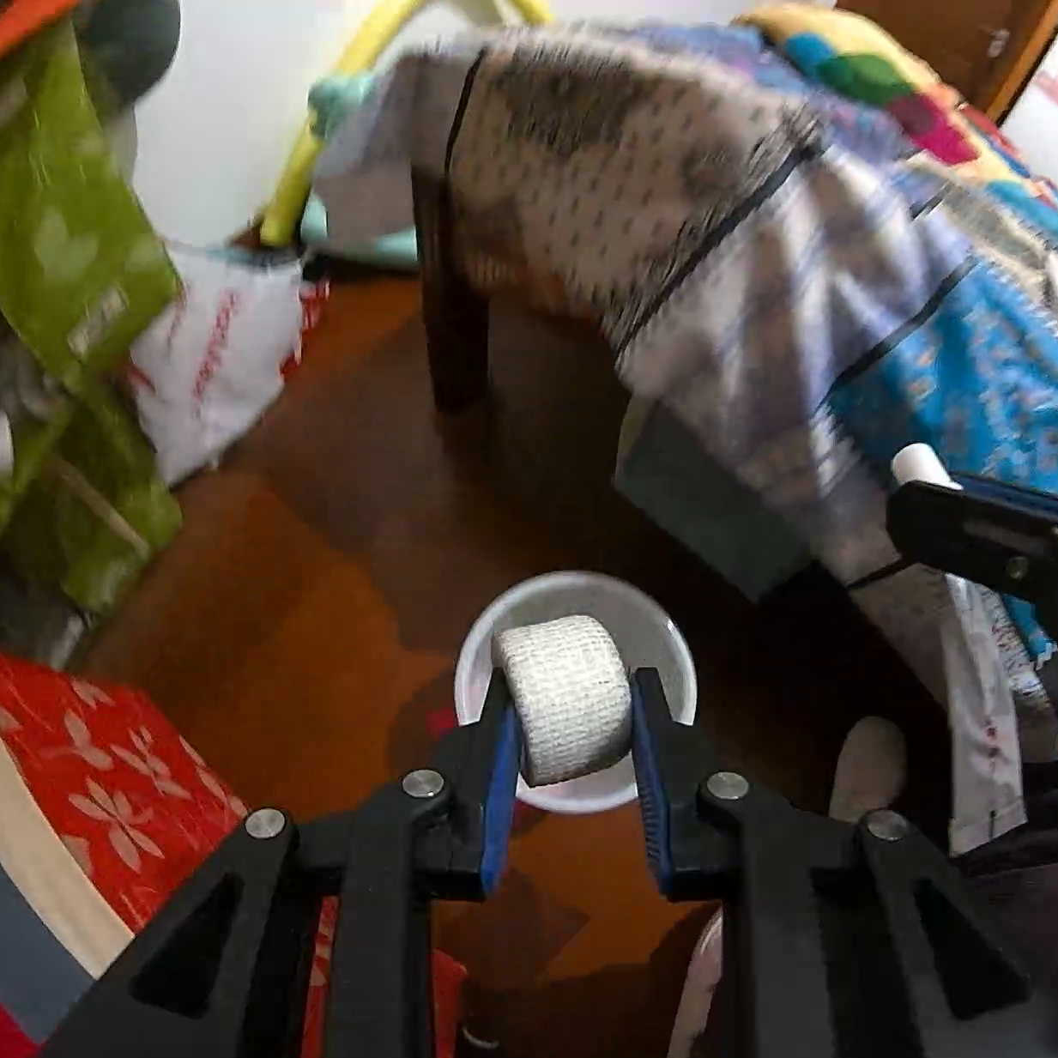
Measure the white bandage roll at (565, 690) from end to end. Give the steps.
Physical size ≈ 3.1 cm
Edges: (548, 621), (587, 773)
Size in the image = sqrt((587 - 548)^2 + (773 - 621)^2) = 157 px
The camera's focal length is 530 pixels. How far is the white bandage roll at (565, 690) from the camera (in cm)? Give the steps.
Depth = focal length * physical size / size in the image = 530 * 3.1 / 157 = 10.5 cm
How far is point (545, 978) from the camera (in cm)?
44.1
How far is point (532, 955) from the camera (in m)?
0.450
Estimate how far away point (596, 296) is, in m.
0.288
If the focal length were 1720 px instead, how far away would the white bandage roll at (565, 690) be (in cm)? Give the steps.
Depth = focal length * physical size / size in the image = 1720 * 3.1 / 157 = 34.0 cm
